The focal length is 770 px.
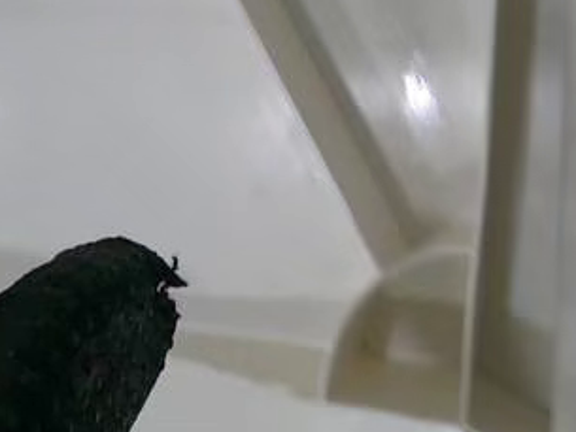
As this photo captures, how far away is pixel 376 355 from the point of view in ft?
0.559

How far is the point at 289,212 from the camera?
0.564 ft

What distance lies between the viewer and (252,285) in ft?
0.581

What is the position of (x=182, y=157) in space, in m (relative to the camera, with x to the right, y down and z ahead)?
(-0.024, -0.014, 0.181)

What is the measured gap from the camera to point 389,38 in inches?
6.20

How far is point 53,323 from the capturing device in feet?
0.252

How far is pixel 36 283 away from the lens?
83 millimetres

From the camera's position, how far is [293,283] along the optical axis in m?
0.173

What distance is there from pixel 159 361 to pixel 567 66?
0.277ft

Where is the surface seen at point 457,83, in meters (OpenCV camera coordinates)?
(0.035, -0.027, 0.153)

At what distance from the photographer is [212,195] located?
17.9 centimetres

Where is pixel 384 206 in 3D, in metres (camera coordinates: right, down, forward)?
(0.021, -0.002, 0.161)

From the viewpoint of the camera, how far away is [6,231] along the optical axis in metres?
0.203
